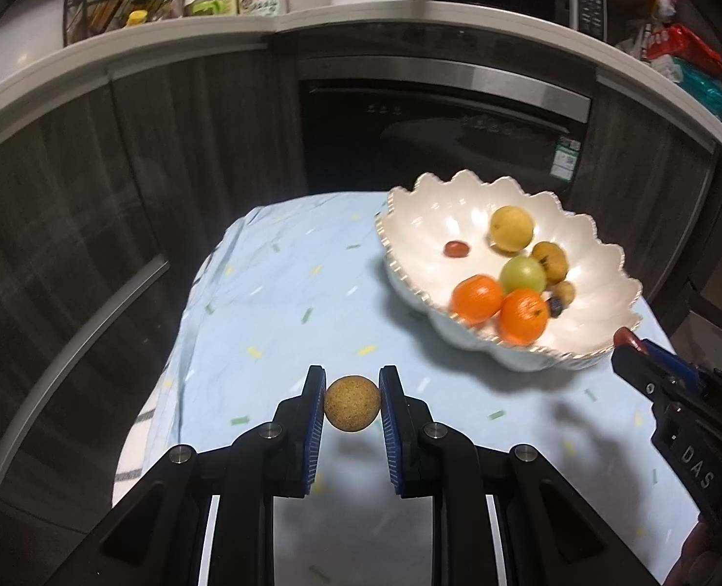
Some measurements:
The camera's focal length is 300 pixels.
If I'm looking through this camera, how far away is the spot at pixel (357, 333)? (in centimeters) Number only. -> 25.3
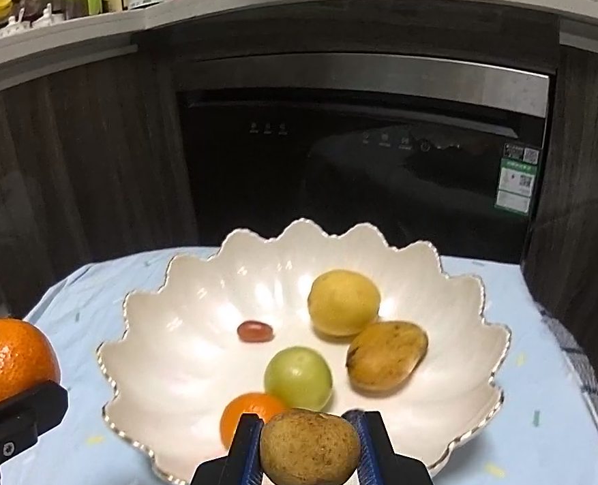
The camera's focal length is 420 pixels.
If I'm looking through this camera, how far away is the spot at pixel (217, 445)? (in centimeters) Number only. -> 25.4
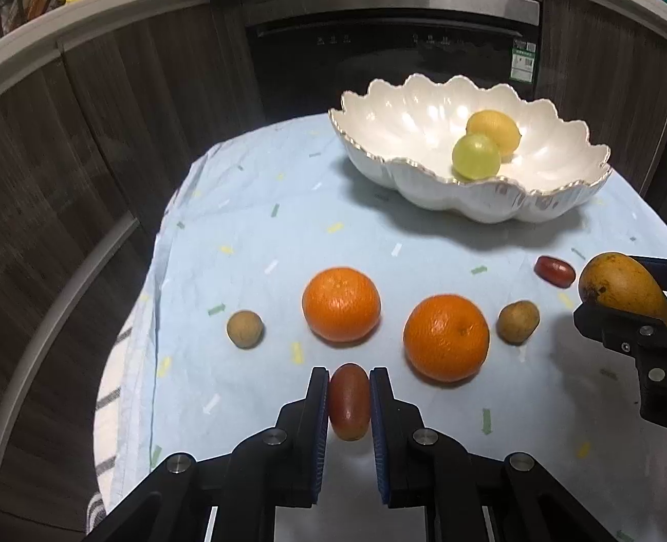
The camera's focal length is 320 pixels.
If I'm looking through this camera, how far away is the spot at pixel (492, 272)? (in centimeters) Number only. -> 21.0
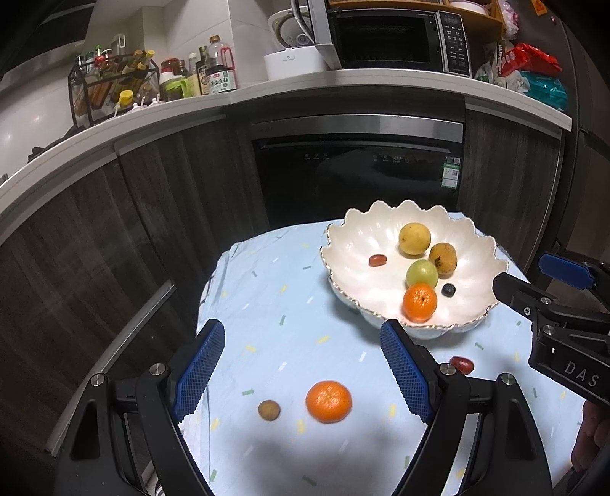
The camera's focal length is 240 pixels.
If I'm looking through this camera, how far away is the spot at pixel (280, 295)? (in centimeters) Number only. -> 34.8
